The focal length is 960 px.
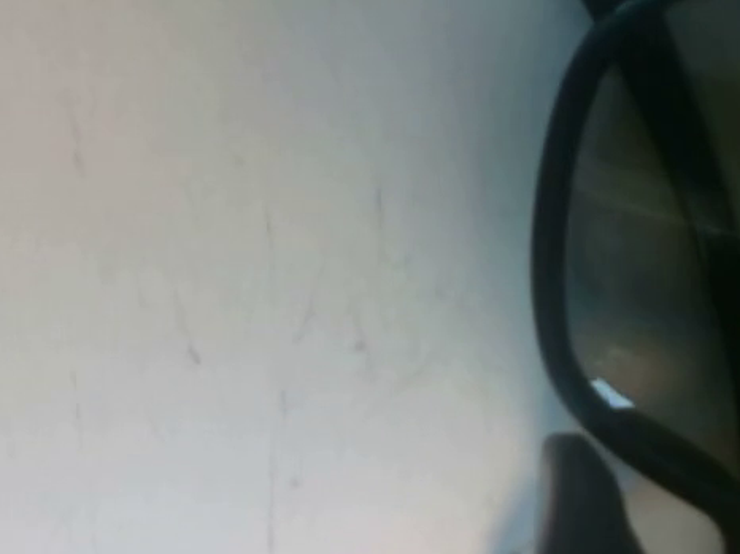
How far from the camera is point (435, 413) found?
146 mm

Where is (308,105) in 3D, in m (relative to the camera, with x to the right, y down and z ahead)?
(-0.009, -0.025, 0.144)

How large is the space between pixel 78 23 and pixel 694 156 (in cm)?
8.7

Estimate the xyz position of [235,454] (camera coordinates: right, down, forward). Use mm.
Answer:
(-22, 29, 155)

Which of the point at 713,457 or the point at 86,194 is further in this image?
the point at 86,194

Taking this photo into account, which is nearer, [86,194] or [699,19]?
[699,19]

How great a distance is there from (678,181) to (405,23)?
4.5cm

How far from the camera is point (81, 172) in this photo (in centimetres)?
14.9

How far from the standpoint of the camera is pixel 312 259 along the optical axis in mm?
147

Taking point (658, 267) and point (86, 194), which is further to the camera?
point (86, 194)

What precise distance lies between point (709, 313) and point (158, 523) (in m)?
0.093

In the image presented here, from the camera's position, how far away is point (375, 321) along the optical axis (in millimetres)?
146

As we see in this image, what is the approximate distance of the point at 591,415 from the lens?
12.6 cm

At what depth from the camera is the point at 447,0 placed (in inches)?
5.37

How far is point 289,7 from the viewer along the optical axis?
14.0 centimetres

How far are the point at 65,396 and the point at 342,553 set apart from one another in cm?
5.1

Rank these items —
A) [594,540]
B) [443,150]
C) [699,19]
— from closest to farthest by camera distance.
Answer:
[594,540] → [699,19] → [443,150]

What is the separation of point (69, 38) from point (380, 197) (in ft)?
0.163

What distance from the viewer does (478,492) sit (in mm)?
148

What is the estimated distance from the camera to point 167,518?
15.8cm

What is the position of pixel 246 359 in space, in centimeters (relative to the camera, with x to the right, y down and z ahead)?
(-1.9, 1.3, 15.2)

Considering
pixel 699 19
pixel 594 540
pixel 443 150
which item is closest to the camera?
pixel 594 540
